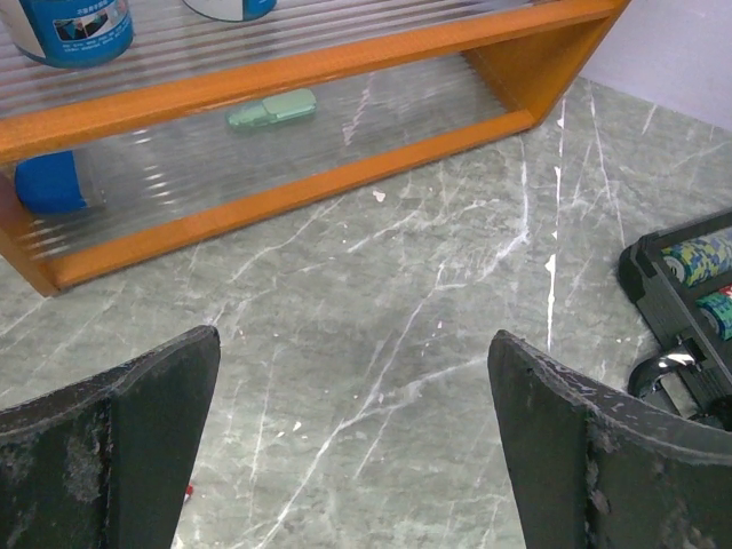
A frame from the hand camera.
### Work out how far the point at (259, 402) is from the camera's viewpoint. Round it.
14 in

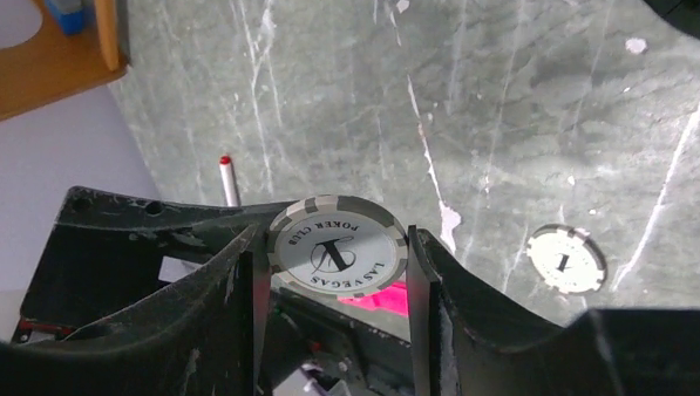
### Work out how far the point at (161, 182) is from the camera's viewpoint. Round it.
26 in

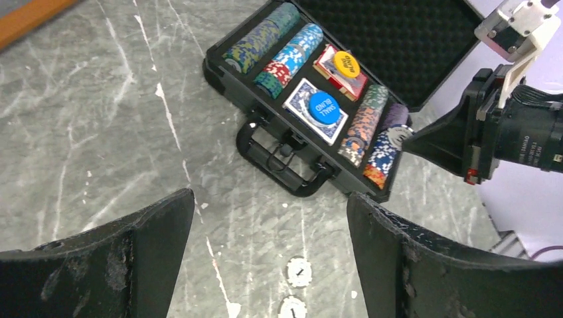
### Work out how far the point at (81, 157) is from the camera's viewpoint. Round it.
12 in

